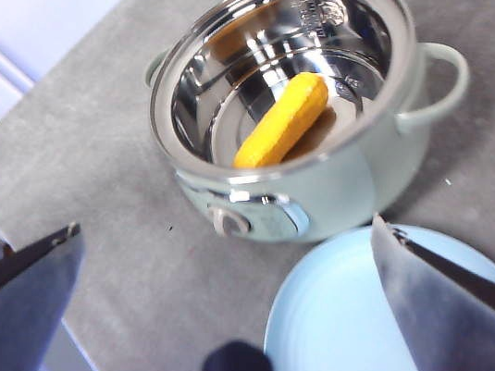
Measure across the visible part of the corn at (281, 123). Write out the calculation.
Real size ~ 4.2 cm
Edges: (266, 112), (301, 138)
Apparent size = sqrt((301 - 266)**2 + (138 - 112)**2) = 44 px
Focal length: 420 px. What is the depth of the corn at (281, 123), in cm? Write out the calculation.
Depth = focal length * real size / apparent size = 420 * 4.2 / 44 = 40.1 cm
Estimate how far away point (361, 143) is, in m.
0.295
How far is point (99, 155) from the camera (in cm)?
60.4
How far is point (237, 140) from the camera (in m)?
0.454
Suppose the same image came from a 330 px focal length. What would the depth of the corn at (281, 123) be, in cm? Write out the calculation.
Depth = focal length * real size / apparent size = 330 * 4.2 / 44 = 31.5 cm
